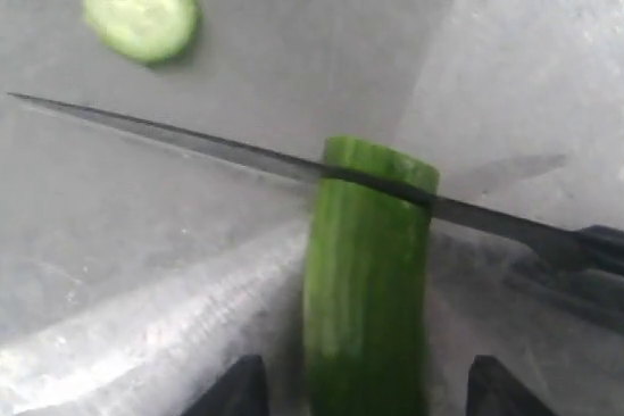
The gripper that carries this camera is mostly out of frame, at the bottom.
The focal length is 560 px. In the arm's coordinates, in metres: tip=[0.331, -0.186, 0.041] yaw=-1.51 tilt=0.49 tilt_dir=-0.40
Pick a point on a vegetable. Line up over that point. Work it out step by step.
Vegetable: pixel (369, 376)
Spot straight below the gripper: (369, 397)
Error right in the picture ≈ -0.004 m
Error up in the picture ≈ 0.006 m
Picture right, in the arm's axes = (cos(yaw), sin(yaw)) = (cos(-1.51), sin(-1.51)) = (0.061, -0.998)
Picture up, in the arm's axes = (-sin(yaw), cos(yaw)) = (0.998, 0.061)
Move = error right × picture right + error up × picture up = -0.004 × (0.061, -0.998) + 0.006 × (0.998, 0.061) = (0.006, 0.004) m
Target = tip + move = (0.331, -0.186) + (0.006, 0.004) = (0.337, -0.182) m
Length of the move = √(0.006² + 0.004²) = 0.007 m
Already lined up (within 0.02 m)? 0.007 < 0.02, so yes
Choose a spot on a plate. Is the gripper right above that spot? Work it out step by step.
Plate: pixel (136, 284)
Spot straight below the gripper: (369, 397)
Error right in the picture ≈ -0.049 m
Error up in the picture ≈ 0.024 m
Picture right, in the arm's axes = (cos(yaw), sin(yaw)) = (cos(-1.51), sin(-1.51)) = (0.061, -0.998)
Picture up, in the arm's axes = (-sin(yaw), cos(yaw)) = (0.998, 0.061)
Move = error right × picture right + error up × picture up = -0.049 × (0.061, -0.998) + 0.024 × (0.998, 0.061) = (0.021, 0.050) m
Target = tip + move = (0.331, -0.186) + (0.021, 0.050) = (0.352, -0.136) m
Length of the move = √(0.021² + 0.050²) = 0.054 m
Lined up (within 0.02 m)? 0.054 ≥ 0.02, so no
